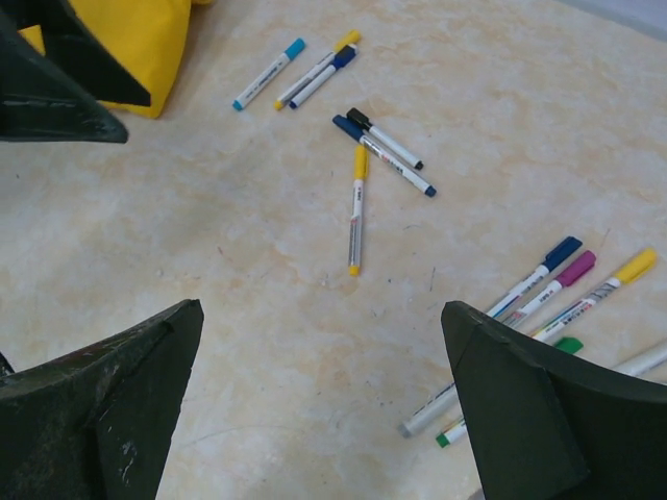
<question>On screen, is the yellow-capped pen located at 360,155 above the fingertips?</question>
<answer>yes</answer>
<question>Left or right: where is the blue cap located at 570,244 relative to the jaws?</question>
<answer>right</answer>
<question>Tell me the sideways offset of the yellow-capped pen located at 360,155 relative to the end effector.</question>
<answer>0.032 m right</answer>
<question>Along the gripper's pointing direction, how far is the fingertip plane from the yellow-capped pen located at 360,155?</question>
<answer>~0.271 m</answer>
